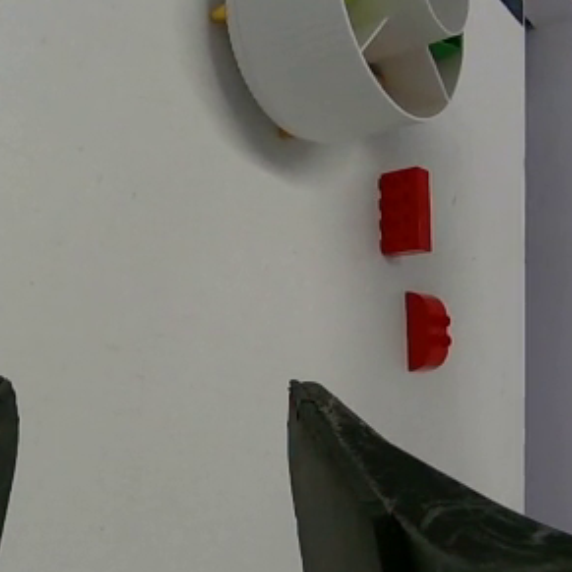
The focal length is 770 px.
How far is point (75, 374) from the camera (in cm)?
37.8
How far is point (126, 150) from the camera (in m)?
0.41
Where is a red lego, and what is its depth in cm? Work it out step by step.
Position in the image: (403, 189)
Opposite edges: (405, 170), (405, 254)
Span in the image = 254 - 170 = 84 px
Real span ≈ 6.4 cm
Distance = focal length · real span / span in the image = 770 · 6.4 / 84 = 58.7 cm
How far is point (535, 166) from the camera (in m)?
0.87
